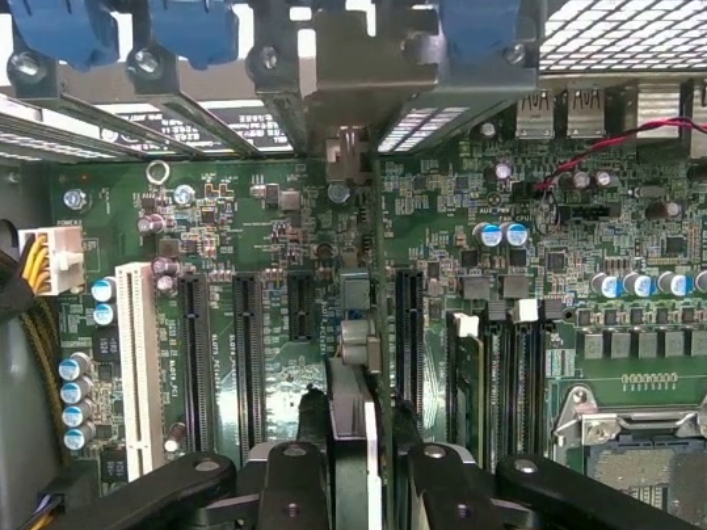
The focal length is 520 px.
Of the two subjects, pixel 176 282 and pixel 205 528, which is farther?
pixel 176 282

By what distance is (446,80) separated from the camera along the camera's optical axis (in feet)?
0.282

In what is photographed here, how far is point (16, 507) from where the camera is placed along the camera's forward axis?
0.178 m

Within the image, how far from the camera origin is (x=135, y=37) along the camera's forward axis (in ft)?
0.264

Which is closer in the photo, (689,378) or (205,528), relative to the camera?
(205,528)

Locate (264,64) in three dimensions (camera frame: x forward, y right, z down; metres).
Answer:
(0.085, -0.015, -0.033)

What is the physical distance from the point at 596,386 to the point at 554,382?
17 millimetres

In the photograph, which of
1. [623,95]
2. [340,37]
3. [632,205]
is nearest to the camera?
[340,37]

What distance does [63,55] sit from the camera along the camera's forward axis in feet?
0.244

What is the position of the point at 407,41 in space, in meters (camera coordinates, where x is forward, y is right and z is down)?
(0.084, 0.009, -0.037)

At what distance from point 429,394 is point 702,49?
0.141m

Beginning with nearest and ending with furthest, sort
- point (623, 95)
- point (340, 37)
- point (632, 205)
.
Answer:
point (340, 37), point (623, 95), point (632, 205)

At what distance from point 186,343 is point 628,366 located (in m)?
0.172

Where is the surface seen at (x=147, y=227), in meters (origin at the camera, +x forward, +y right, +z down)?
(0.183, -0.074, -0.014)

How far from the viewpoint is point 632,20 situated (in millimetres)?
114

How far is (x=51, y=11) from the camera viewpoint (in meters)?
0.069

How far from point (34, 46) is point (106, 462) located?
17.5cm

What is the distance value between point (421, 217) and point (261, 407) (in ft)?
0.316

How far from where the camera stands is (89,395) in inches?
7.74

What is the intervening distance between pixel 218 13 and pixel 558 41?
92 mm

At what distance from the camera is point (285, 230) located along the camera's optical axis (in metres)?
0.196

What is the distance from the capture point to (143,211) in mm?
192

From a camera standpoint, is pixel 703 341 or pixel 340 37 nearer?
pixel 340 37
